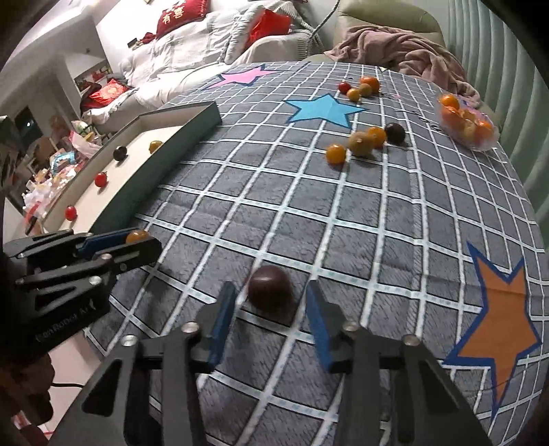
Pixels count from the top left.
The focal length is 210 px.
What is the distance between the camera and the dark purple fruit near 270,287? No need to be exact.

11 cm

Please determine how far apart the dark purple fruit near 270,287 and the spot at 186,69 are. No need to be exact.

205 cm

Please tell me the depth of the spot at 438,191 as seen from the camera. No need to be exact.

15 cm

